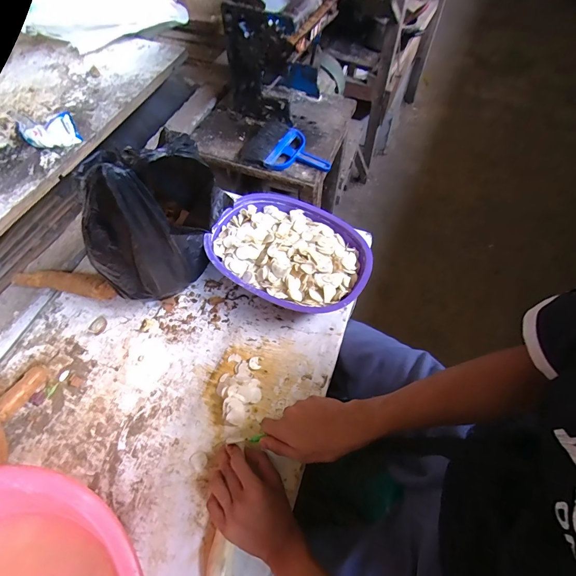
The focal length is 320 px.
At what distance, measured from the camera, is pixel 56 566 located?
41.3 cm

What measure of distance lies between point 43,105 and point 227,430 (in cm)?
101.2

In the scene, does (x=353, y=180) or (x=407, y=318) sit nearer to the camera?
(x=407, y=318)

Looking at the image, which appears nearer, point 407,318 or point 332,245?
point 332,245

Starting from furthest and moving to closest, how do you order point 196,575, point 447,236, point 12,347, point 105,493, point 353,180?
point 353,180 → point 447,236 → point 12,347 → point 105,493 → point 196,575

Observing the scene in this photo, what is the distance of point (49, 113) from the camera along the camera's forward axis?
0.879 meters

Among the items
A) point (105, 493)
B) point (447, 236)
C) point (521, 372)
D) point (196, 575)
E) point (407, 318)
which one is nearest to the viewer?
point (521, 372)

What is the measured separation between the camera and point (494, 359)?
0.370 m

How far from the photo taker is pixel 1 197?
718 mm

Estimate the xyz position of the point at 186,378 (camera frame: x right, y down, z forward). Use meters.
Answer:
(-0.171, 0.151, 0.546)

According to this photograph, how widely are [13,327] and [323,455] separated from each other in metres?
0.599

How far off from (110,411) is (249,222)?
16.11 inches

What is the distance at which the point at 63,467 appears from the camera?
1.586ft

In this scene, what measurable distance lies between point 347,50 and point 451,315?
42.29 inches

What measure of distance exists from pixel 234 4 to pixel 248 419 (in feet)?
2.596

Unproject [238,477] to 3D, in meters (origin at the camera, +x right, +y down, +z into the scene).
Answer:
(-0.062, 0.241, 0.412)

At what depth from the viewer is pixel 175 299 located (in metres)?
0.618

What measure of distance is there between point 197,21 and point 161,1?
510mm

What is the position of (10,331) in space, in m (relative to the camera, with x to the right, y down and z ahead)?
(-0.508, 0.080, 0.594)

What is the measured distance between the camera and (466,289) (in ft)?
4.341

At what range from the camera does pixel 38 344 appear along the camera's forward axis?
0.585m

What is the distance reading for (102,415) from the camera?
0.520 metres
